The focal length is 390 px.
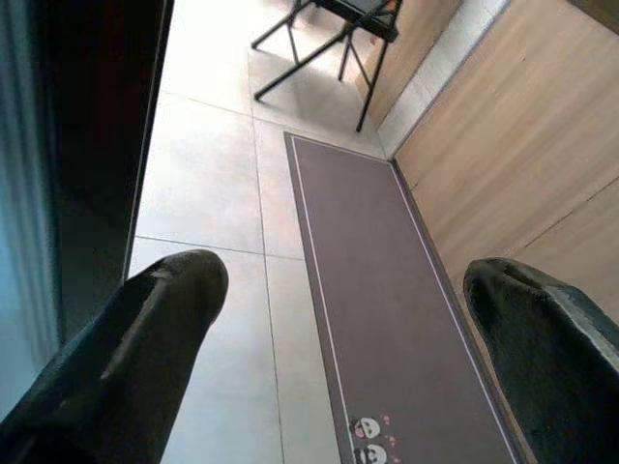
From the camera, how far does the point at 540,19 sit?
3.604 ft

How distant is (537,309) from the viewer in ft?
0.241

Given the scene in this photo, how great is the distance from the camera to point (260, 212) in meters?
1.060

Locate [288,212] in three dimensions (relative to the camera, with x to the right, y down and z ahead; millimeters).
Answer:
(-59, -44, 1105)

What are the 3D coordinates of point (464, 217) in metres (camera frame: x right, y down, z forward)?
(0.495, -0.031, 1.251)

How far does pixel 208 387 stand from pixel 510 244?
872mm

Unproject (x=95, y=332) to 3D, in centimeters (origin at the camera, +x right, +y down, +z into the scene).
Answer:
(-3.6, 1.7, 6.5)

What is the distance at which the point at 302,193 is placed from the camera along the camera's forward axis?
1151mm

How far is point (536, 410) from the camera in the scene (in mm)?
74

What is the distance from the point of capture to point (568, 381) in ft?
0.216

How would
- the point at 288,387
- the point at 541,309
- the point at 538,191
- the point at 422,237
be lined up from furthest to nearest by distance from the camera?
the point at 422,237
the point at 538,191
the point at 288,387
the point at 541,309

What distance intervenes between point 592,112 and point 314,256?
761 mm

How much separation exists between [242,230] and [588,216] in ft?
2.729

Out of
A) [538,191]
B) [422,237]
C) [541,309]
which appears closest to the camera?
[541,309]

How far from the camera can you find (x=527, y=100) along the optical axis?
110.2cm

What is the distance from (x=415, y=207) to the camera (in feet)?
4.648

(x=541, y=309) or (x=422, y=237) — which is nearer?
(x=541, y=309)

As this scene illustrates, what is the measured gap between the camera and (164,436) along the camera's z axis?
0.076 meters

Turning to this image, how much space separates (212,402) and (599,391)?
2.485 feet

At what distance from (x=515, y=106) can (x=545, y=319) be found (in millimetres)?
1258

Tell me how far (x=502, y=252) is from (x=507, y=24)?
703 mm

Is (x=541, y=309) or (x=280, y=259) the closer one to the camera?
(x=541, y=309)
